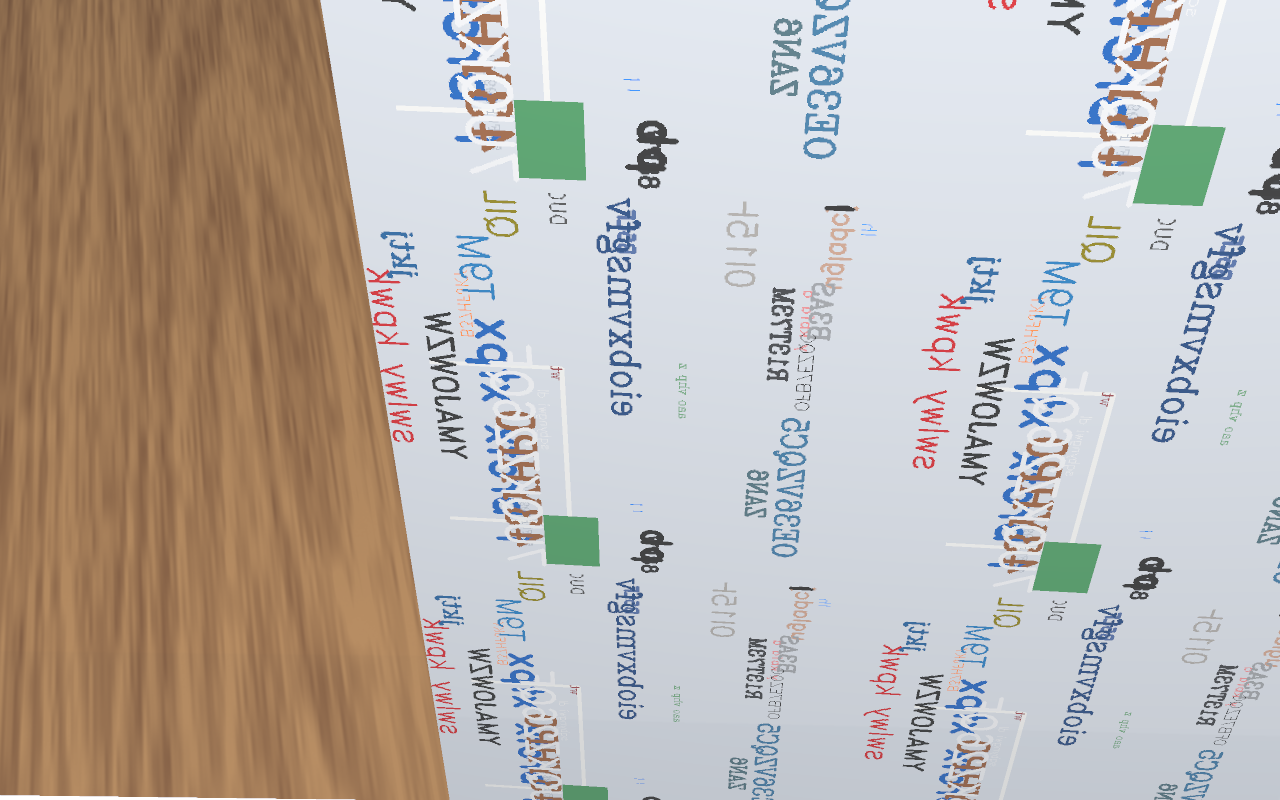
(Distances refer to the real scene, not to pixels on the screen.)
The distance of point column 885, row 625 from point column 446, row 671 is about 8.7 cm.
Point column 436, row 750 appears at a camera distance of 44.7 cm.
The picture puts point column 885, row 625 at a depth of 30.5 cm.
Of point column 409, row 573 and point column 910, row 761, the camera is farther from point column 409, row 573.
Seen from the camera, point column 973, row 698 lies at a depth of 31.9 cm.
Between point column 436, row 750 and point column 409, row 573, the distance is 6.3 cm.
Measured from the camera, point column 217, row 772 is 44.2 cm away.
